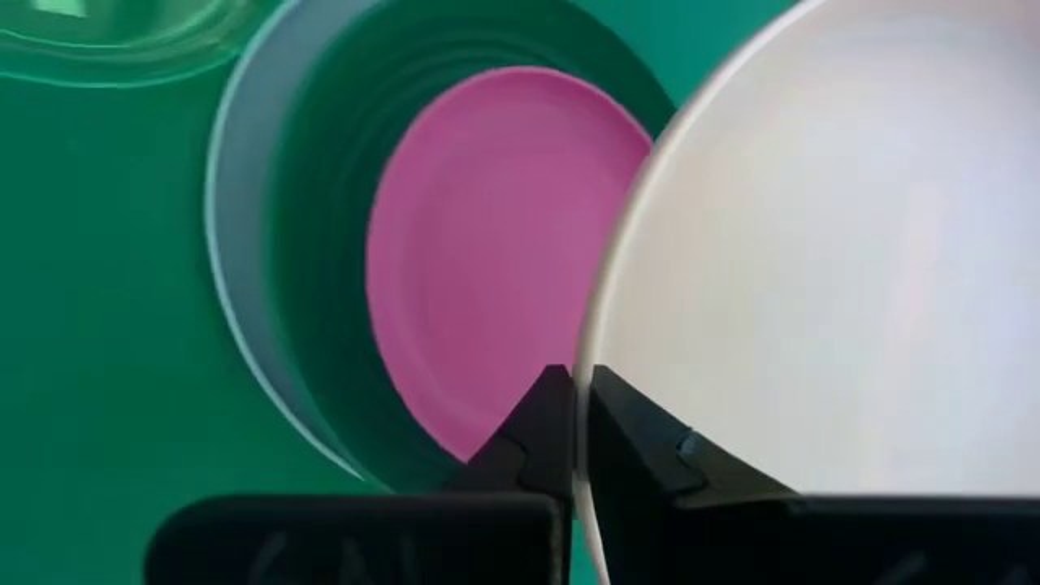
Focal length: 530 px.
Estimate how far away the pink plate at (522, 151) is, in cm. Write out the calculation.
Actual size ≈ 17.6 cm
Opposite edges: (420, 422), (550, 70)
Size in the image = sqrt((550 - 420)^2 + (422 - 70)^2) = 375 px
Depth = focal length * actual size / size in the image = 530 * 17.6 / 375 = 24.9 cm
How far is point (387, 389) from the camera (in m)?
0.219
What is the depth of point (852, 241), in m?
0.131
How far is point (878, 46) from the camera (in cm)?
12.2
